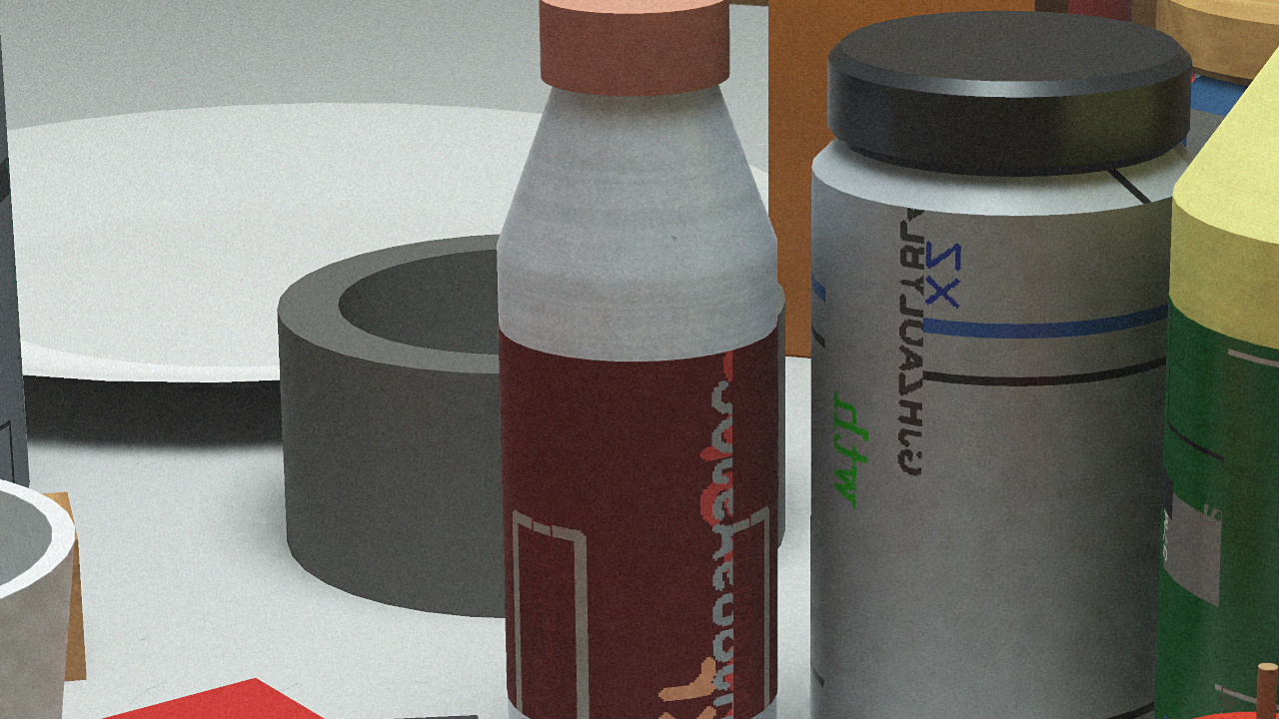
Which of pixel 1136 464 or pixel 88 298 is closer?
pixel 1136 464

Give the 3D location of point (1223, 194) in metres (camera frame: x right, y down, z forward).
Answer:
(0.085, -0.024, 0.518)

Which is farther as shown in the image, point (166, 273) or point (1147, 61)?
point (166, 273)

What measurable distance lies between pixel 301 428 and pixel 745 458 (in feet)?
0.466

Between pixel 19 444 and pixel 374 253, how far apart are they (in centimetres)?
8.2

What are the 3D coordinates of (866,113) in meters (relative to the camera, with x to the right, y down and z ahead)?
(0.036, -0.038, 0.559)

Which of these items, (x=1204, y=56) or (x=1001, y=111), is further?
(x=1204, y=56)

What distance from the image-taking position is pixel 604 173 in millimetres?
554

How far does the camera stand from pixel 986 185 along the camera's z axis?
0.551m

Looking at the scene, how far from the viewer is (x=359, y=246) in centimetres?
90.8

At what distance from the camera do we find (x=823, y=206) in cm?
57.0

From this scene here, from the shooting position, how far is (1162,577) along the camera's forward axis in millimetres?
547

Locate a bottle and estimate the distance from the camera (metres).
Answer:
(639, 380), 0.557 metres

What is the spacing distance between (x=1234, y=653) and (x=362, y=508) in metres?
0.203

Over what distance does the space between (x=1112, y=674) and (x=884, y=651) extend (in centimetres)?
3.7

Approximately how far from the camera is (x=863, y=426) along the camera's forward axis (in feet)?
1.869

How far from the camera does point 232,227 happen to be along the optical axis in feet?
3.044

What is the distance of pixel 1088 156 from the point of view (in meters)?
0.549
